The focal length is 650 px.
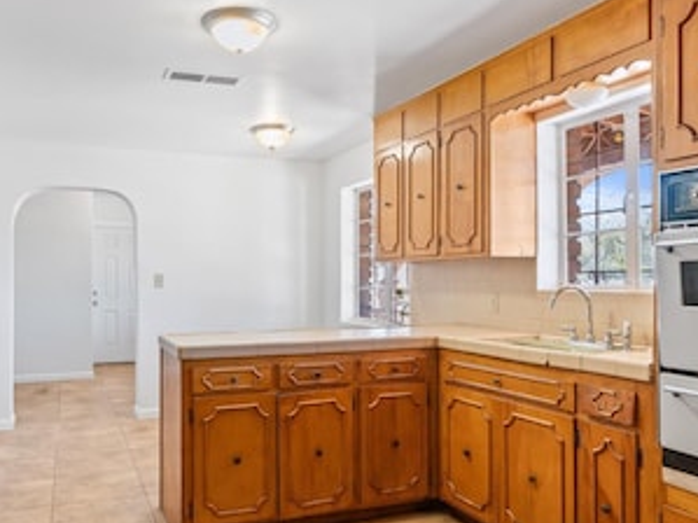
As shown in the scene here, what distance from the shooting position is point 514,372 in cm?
285

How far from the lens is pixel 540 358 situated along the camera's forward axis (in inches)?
106

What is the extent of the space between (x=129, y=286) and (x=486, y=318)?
641 cm

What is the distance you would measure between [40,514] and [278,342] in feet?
5.26

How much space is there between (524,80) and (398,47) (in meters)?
0.65

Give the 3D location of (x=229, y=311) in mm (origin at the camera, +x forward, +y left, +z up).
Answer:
(6133, 1174, -495)

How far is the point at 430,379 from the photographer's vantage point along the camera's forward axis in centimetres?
334

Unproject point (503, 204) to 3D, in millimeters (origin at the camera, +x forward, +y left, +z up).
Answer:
(3610, -805, 298)

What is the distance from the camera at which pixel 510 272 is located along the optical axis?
3896 millimetres

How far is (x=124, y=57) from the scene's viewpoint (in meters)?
3.44

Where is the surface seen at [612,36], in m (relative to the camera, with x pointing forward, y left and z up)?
(2.83, -1.05, 0.91)

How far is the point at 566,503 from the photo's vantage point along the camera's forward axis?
2.59 meters

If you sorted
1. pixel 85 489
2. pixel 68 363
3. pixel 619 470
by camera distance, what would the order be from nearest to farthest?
pixel 619 470, pixel 85 489, pixel 68 363

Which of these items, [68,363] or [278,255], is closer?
[278,255]

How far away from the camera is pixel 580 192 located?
11.9ft

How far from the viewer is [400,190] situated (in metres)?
4.39

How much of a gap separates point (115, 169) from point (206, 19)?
299cm

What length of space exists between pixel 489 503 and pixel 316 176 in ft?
14.0

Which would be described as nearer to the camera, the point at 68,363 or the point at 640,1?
the point at 640,1

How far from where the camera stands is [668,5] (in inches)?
90.2

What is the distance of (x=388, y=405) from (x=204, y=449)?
0.95 m

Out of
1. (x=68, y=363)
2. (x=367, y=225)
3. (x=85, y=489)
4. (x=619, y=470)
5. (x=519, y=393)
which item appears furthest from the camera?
(x=68, y=363)

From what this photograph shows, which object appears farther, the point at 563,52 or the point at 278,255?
the point at 278,255
